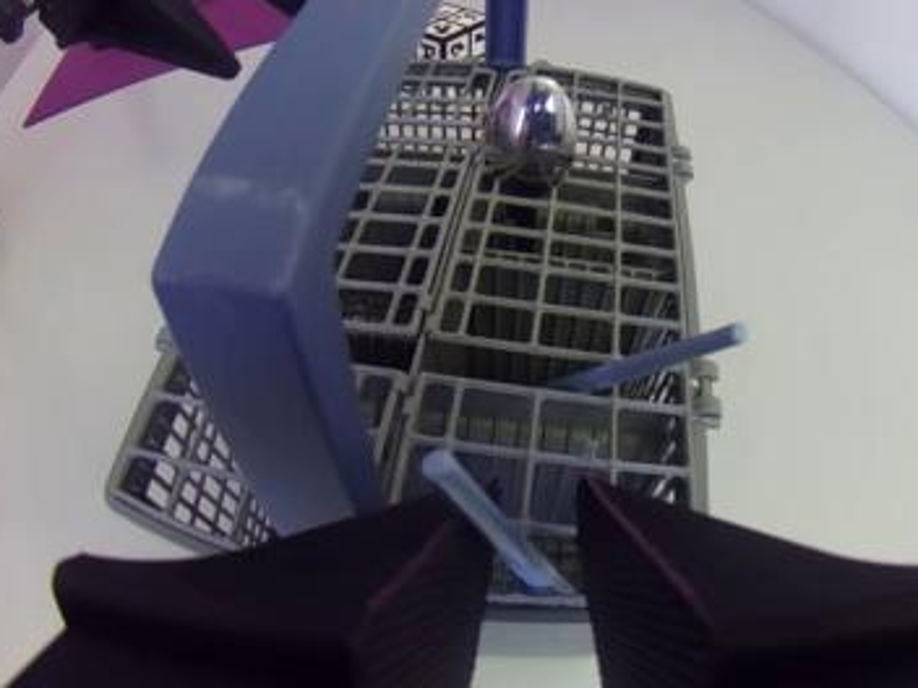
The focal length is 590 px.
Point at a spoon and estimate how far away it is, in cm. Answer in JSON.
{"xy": [528, 118], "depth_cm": 18.2}
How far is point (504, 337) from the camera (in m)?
0.159
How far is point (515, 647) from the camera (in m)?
0.213
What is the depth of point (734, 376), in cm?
30.1
